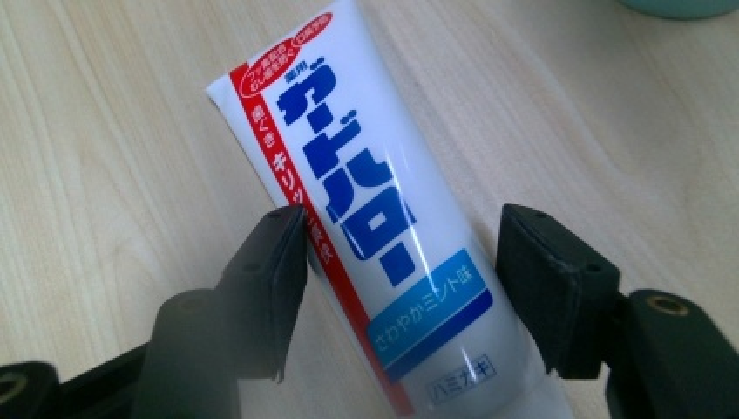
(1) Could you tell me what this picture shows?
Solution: A white tube with blue and red Japanese lettering lies on a pale wood-grain surface between two black gripper fingers.
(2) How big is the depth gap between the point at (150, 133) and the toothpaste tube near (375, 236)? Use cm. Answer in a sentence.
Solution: Depth difference is 4.5 cm.
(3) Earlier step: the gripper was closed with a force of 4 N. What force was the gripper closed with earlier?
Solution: 4 N
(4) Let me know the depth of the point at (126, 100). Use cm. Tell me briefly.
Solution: 14.3 cm from the camera.
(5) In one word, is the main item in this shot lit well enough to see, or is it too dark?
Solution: Visible
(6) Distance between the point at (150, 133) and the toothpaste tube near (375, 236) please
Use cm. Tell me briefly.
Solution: approx 10.1 cm
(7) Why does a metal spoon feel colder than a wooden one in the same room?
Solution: Metal conducts heat away from your hand faster than wood does.
